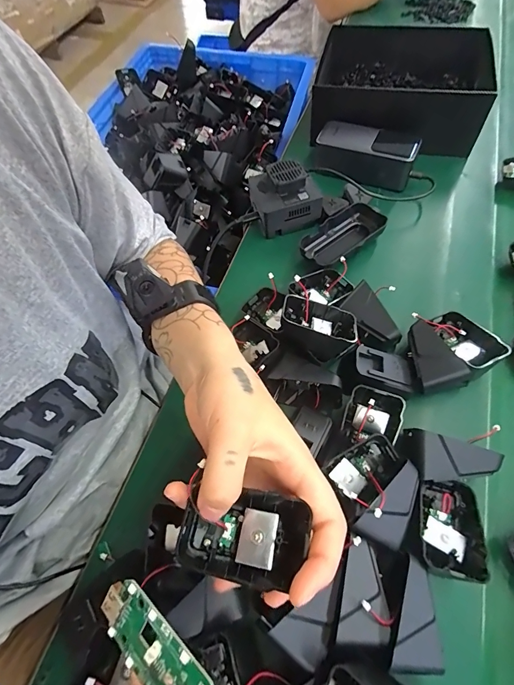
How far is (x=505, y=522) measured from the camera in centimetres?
31.1

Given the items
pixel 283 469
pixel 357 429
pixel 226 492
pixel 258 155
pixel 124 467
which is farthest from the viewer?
pixel 258 155

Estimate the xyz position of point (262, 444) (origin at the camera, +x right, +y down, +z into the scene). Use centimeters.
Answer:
(0.4, 5.8, 20.7)

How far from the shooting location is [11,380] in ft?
0.696

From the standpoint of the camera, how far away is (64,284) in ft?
0.759

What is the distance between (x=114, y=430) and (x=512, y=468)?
1.248 feet

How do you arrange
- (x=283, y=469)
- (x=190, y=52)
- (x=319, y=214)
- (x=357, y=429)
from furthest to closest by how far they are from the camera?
(x=190, y=52) → (x=319, y=214) → (x=357, y=429) → (x=283, y=469)

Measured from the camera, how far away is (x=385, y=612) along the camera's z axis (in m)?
0.238

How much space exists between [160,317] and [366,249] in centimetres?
26.4

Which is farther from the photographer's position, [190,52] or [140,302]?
[190,52]

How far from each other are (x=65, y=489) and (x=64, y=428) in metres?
0.103

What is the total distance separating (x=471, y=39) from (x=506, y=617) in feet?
2.320

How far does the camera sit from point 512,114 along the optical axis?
55.9 cm

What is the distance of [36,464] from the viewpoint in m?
0.254

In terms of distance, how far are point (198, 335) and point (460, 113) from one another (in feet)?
1.544

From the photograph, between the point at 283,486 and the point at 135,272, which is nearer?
the point at 283,486

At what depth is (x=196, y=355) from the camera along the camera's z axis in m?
0.248

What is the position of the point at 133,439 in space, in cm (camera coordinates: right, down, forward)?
(-13.9, 10.9, 40.8)

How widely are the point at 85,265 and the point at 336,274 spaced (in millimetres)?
259

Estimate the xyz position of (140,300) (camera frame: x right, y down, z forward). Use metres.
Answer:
(-0.085, -0.031, 0.261)

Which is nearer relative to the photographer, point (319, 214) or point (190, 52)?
point (319, 214)

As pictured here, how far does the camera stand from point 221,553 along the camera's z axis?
8.23 inches

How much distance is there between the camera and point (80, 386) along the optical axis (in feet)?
0.835
